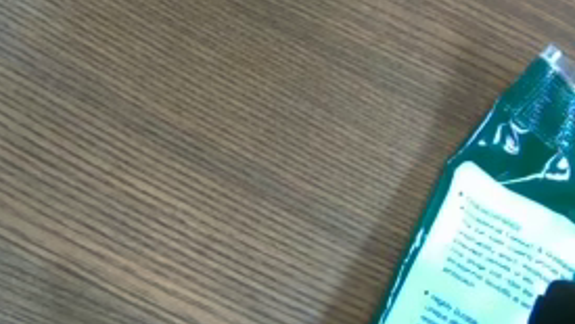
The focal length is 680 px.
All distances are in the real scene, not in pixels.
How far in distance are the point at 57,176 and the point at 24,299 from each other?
3.9 cm

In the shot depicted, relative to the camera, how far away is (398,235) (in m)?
0.239

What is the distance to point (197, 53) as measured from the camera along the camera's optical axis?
216 mm

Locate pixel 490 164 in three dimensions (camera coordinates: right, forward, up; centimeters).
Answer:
(6.6, 24.2, 0.0)

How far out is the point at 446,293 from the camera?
0.237m

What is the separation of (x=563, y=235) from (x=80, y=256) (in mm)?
160

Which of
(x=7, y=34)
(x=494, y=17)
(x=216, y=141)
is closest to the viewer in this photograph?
(x=7, y=34)

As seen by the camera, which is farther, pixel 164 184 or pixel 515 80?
pixel 515 80

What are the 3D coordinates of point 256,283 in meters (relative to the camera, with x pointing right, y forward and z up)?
(-0.011, 0.225, -0.039)

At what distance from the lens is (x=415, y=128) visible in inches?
9.43

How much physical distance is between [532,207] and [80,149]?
0.151m

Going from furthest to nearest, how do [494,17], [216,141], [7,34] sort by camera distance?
1. [494,17]
2. [216,141]
3. [7,34]

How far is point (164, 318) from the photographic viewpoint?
0.217 meters

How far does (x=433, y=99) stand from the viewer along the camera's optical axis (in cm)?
24.1

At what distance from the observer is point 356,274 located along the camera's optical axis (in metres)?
0.236

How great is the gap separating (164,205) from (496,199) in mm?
111

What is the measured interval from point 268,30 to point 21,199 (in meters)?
0.096

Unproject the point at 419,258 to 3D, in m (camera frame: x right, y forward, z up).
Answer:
(0.042, 0.236, -0.031)

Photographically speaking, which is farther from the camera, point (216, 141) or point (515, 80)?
point (515, 80)

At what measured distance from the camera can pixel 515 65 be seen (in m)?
0.250

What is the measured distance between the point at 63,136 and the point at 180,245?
0.166 feet

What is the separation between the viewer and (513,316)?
0.795 ft

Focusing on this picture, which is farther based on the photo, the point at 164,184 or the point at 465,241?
the point at 465,241
